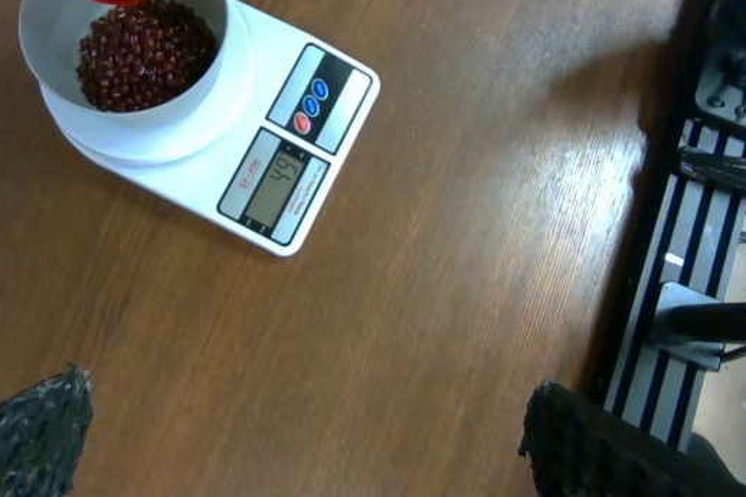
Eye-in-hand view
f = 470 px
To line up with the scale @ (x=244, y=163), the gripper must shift left.
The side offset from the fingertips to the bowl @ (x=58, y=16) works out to 6.3 in to the left.
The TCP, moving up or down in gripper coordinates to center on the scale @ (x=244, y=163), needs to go 0.9 in down.
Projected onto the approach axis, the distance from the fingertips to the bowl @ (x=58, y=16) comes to 9.8 in.
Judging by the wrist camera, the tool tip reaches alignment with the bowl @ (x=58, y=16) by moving up.
